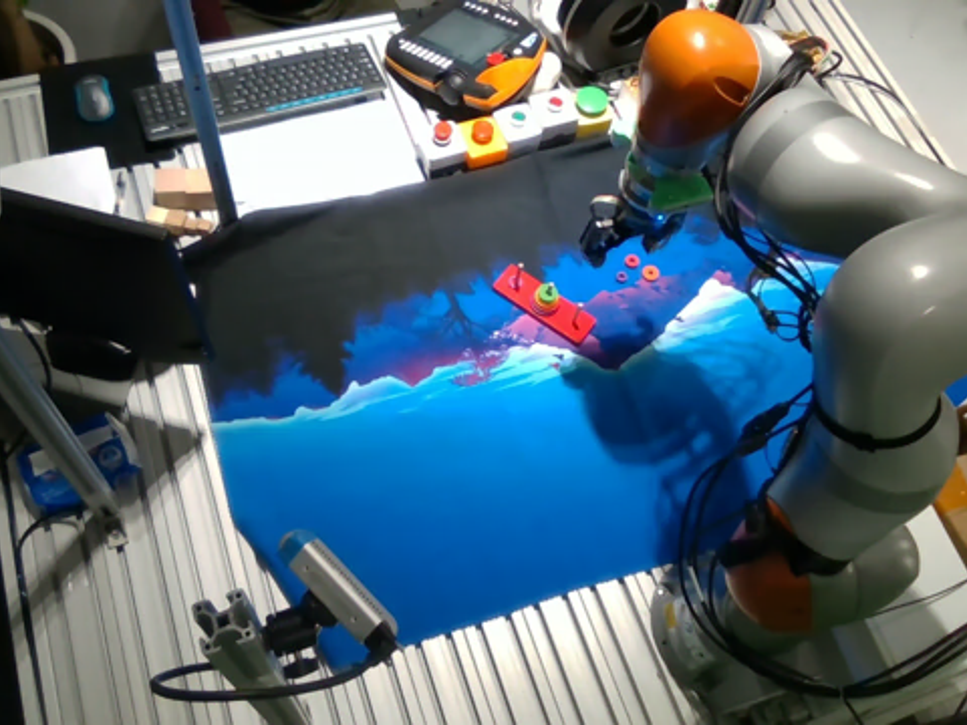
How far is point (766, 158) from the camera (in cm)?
85.8
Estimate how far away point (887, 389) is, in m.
0.74
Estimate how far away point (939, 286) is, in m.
0.70
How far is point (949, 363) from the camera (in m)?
0.72
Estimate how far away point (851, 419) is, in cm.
79.5
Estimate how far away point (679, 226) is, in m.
1.30
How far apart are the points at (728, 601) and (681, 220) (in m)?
0.54
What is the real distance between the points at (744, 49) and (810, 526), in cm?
49.9
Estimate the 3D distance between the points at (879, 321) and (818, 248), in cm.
17.3
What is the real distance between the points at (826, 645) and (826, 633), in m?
0.03
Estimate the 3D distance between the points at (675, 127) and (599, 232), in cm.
24.1
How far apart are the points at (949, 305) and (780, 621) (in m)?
0.42
